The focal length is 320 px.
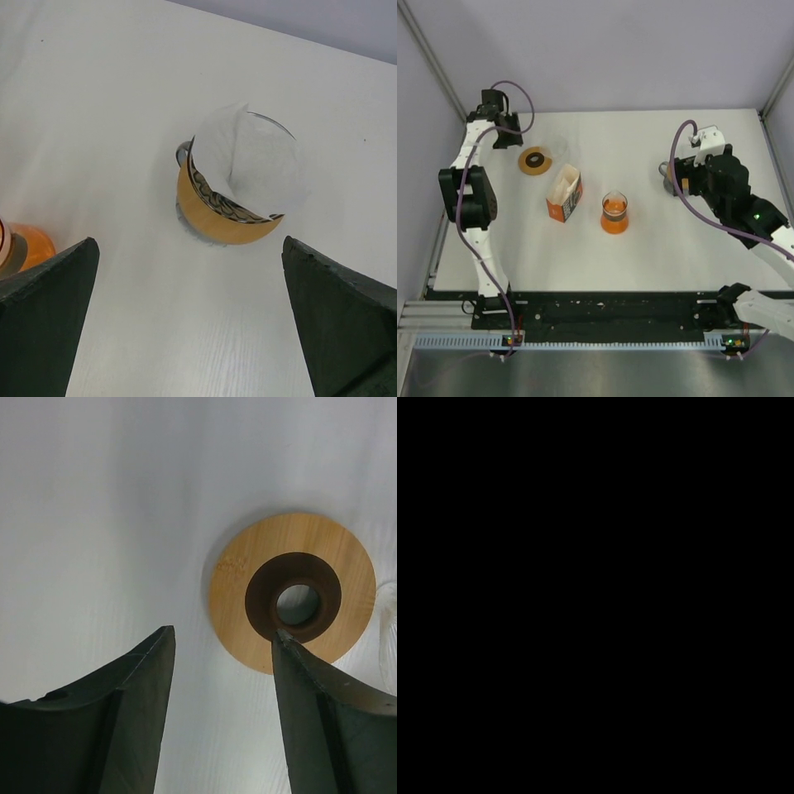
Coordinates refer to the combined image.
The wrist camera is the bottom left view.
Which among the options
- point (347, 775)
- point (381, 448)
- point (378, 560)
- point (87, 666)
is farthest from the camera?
point (87, 666)

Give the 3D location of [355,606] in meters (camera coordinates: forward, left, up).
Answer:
(0.225, -0.113, -0.008)

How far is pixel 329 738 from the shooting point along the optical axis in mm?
66

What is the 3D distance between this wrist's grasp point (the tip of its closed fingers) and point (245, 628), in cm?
8.6

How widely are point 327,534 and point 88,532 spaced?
0.16 meters

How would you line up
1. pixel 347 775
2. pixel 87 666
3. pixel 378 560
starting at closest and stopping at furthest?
pixel 347 775
pixel 378 560
pixel 87 666

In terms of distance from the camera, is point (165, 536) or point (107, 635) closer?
point (165, 536)

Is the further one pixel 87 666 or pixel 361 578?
pixel 87 666

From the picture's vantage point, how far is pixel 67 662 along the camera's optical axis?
9.96 inches

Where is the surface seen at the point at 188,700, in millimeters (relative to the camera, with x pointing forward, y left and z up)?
(260, 8, -84)

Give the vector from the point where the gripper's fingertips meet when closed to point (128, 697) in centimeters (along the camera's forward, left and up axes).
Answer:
(-6.6, 2.8, -0.7)

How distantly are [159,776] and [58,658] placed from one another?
0.440 feet

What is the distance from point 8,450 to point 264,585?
187 mm

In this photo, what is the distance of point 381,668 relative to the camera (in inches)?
9.82

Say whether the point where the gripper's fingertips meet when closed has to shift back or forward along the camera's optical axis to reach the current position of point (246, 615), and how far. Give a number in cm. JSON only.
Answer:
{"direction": "forward", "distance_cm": 7.9}

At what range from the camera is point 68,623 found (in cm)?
24.4

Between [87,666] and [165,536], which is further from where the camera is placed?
[87,666]

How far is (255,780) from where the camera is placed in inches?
11.07

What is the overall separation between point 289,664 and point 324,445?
165 mm

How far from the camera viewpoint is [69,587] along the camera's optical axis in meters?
0.24

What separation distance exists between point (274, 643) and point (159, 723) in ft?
0.19

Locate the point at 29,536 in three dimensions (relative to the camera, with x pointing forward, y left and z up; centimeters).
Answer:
(22.7, 11.6, 4.0)

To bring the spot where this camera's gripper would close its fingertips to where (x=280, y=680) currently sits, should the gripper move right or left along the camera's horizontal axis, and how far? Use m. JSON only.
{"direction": "right", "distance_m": 0.021}

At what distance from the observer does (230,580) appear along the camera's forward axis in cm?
22.2

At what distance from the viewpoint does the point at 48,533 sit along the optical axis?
226 mm

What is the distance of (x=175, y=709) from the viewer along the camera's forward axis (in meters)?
0.26
